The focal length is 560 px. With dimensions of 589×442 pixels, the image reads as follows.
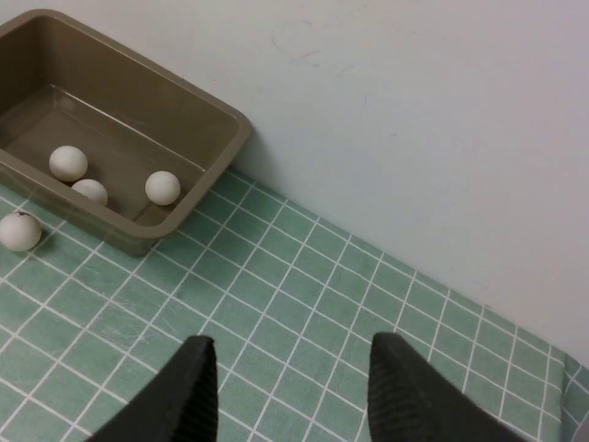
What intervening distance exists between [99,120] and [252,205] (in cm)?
22.4

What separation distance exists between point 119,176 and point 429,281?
1.346ft

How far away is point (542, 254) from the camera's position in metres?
0.64

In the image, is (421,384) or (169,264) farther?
(169,264)

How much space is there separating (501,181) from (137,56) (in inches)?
17.22

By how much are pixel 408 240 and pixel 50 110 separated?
1.564 ft

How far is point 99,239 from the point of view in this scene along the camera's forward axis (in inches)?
23.79

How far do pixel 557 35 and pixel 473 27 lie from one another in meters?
0.07

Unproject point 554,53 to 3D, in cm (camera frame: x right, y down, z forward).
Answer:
(22.3, -14.4, 49.0)

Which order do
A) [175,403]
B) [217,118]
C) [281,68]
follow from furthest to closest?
[217,118] > [281,68] > [175,403]

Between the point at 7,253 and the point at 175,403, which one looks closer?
the point at 175,403

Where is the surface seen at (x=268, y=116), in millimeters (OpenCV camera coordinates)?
(-31, -124, 659)

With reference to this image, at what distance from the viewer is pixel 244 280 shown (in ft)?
2.08

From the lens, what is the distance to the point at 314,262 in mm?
685

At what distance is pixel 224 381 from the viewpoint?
55.3 cm

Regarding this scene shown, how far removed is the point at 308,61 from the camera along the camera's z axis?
1.934 feet

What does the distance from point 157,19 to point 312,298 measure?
14.33 inches

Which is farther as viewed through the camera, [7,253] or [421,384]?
[7,253]

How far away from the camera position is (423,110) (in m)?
0.57

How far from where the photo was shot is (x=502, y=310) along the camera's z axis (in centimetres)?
72.0

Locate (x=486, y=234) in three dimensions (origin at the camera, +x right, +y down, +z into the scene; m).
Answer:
(0.221, 0.015, 0.651)

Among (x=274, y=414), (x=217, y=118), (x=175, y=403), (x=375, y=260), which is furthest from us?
(x=375, y=260)

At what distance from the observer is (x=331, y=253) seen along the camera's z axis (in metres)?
0.70
